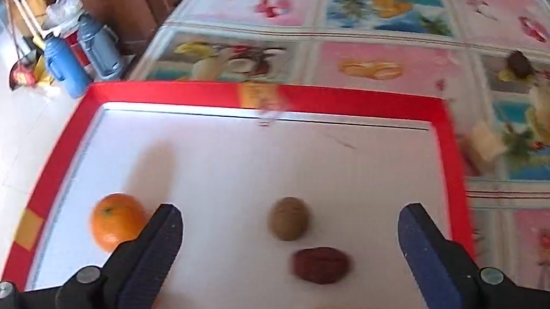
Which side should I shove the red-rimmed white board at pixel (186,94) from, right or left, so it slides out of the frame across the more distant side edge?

left

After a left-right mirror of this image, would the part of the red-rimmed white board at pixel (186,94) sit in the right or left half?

right

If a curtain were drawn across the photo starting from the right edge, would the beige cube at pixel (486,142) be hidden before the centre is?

yes

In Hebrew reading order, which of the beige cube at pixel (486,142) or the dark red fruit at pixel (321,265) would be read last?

the dark red fruit

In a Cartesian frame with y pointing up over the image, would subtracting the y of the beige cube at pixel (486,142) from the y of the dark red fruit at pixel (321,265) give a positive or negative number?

negative

